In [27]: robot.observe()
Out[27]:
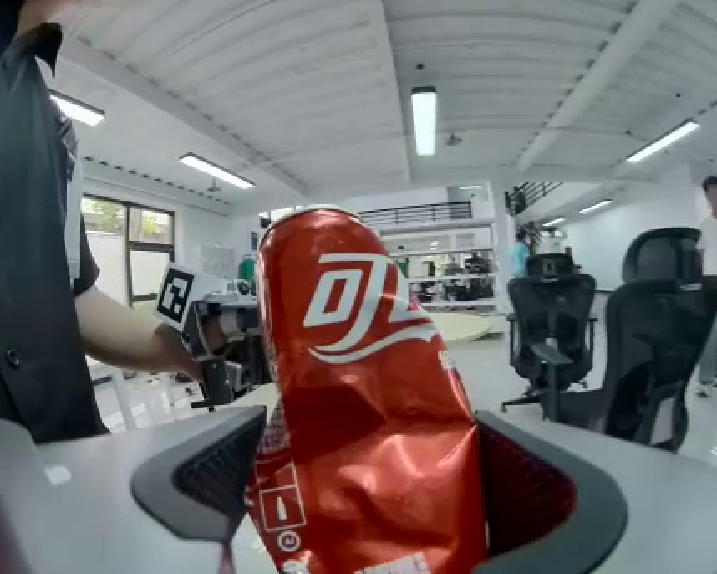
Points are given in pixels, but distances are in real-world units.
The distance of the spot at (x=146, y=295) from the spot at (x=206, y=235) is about 158 centimetres.
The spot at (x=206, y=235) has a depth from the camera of 439 centimetres.
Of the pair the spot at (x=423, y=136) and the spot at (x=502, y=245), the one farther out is the spot at (x=502, y=245).
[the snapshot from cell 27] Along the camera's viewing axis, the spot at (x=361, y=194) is 430 centimetres out.
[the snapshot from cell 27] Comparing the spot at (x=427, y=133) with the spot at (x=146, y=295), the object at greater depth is the spot at (x=146, y=295).
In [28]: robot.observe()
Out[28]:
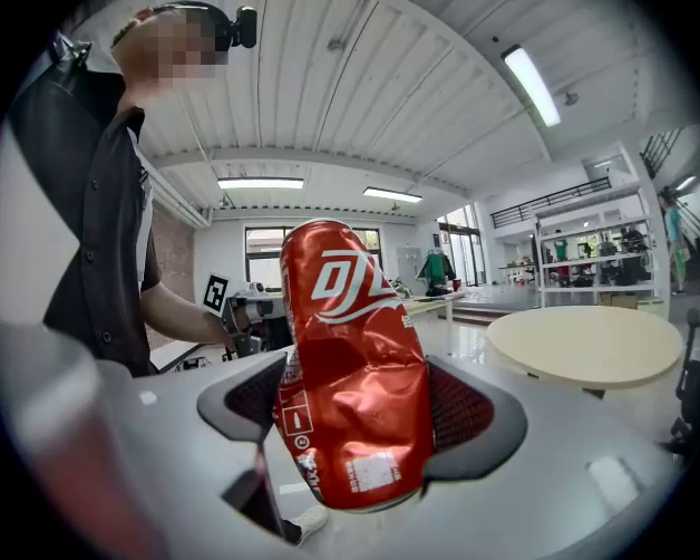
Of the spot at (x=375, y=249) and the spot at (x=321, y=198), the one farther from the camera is the spot at (x=375, y=249).
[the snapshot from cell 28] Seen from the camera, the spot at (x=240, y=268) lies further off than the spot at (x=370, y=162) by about 107 centimetres.
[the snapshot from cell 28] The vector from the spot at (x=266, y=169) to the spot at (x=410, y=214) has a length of 379 centimetres.
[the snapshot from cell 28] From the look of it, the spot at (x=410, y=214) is 441 centimetres from the camera.
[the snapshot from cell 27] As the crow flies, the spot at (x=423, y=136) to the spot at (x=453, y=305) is 233 centimetres.
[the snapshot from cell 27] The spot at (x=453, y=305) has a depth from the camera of 355 centimetres.
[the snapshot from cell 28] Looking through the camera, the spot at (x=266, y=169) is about 208 centimetres away.
